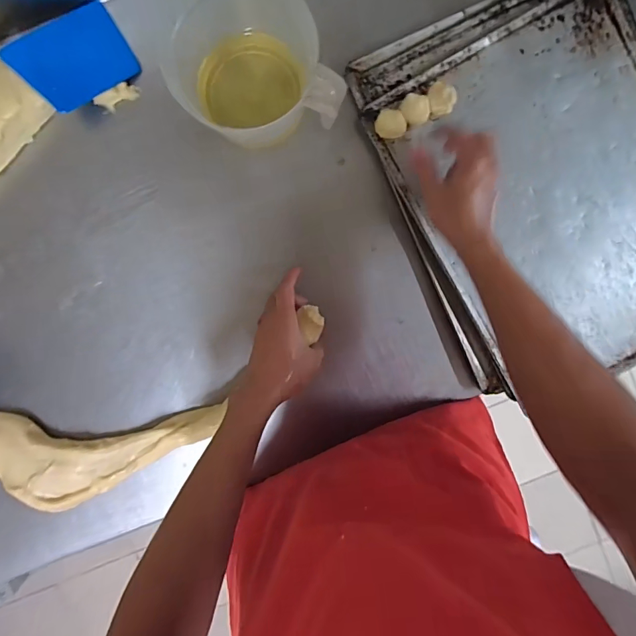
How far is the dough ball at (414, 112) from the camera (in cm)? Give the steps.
Opposite edges: (412, 93), (412, 126)
Actual size ≈ 4.0 cm
Apparent size = 126 - 93 = 33 px
Focal length ≈ 420 px
Distance from the camera = focal length × actual size / apparent size = 420 × 4.0 / 33 = 50.9 cm
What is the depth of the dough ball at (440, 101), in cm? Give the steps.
Opposite edges: (439, 81), (439, 117)
Actual size ≈ 4.3 cm
Apparent size = 117 - 81 = 36 px
Distance from the camera = focal length × actual size / apparent size = 420 × 4.3 / 36 = 50.2 cm
